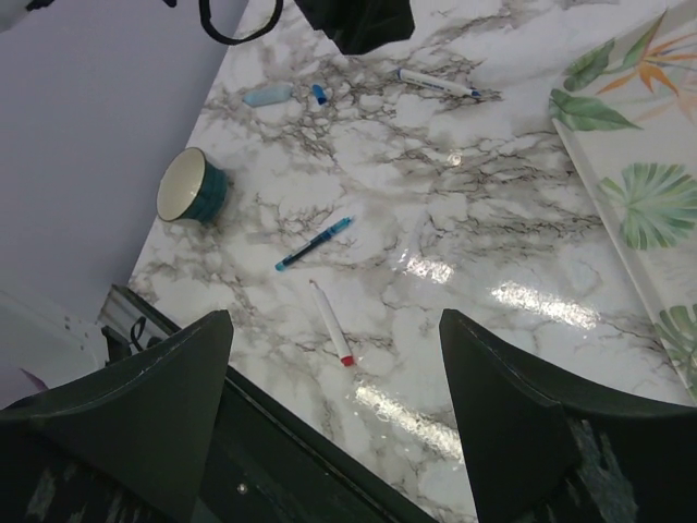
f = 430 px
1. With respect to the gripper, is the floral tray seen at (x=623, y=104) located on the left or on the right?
Right!
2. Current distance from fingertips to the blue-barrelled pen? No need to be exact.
The gap is 343 mm.
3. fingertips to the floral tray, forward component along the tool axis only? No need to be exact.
240 mm.
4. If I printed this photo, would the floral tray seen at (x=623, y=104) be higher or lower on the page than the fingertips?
The floral tray seen at (x=623, y=104) is higher in the photo.
